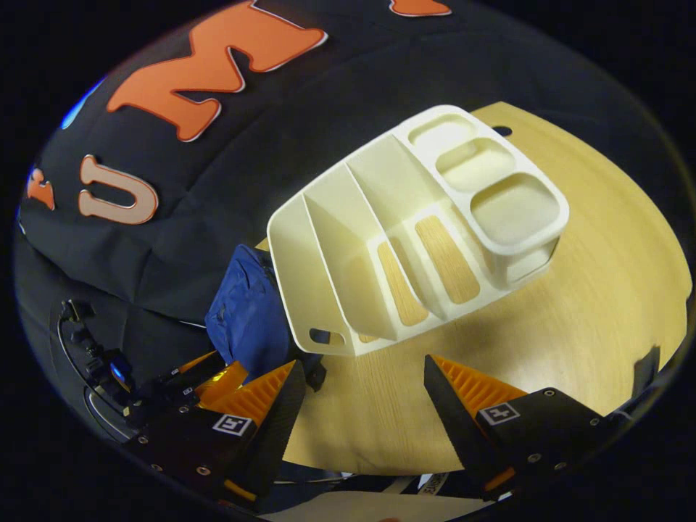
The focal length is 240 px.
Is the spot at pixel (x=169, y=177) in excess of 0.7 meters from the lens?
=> No
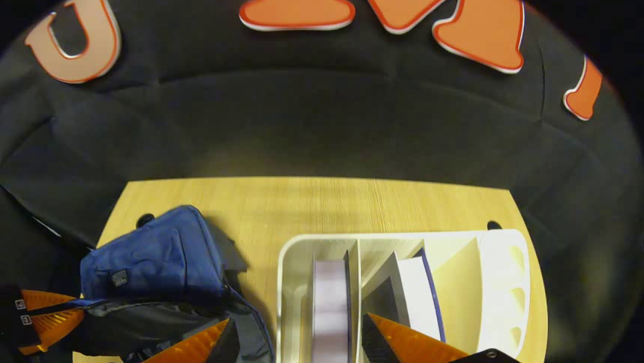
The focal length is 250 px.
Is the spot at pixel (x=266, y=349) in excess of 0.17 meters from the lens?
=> Yes
